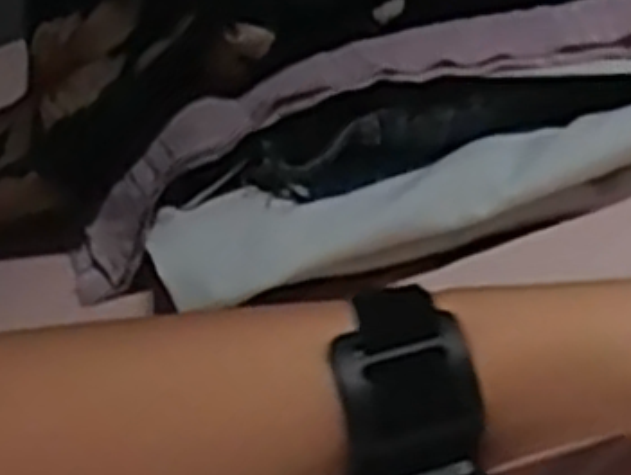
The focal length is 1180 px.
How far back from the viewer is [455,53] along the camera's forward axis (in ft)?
1.633

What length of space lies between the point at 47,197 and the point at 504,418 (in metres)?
0.288

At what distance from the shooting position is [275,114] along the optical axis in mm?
487

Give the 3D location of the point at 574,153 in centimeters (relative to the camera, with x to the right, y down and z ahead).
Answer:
(11.2, -3.6, 50.3)

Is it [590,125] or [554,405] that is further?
[590,125]

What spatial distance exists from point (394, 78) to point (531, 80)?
63 mm

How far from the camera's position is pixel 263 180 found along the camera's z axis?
1.597 feet

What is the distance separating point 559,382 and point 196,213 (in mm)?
225

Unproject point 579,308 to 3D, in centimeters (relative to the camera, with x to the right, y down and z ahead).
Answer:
(7.1, 1.9, 31.2)

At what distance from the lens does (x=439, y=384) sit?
0.985 ft

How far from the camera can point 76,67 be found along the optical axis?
0.588 meters

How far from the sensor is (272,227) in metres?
0.487

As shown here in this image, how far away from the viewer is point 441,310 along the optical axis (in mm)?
312

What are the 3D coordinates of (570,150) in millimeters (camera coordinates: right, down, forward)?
(111, -38, 504)

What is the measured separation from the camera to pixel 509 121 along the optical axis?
513 mm

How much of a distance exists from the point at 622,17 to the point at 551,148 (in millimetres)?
68

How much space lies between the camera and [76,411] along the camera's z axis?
29.3 cm

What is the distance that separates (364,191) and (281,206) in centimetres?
3.6

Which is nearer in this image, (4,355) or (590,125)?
(4,355)

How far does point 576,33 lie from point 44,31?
0.272 m

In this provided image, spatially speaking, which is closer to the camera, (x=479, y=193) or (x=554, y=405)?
(x=554, y=405)
